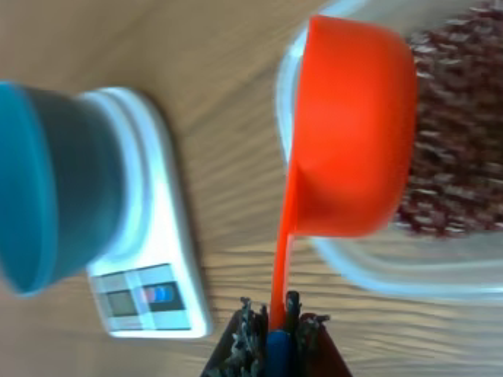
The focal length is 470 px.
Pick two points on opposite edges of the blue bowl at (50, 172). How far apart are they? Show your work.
True size ≈ 13.9 cm
Opposite edges: (50, 92), (50, 284)
Size in pixels = 284 − 92 = 192 px
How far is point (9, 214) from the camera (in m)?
0.426
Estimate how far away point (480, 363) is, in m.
0.231
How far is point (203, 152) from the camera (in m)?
0.365
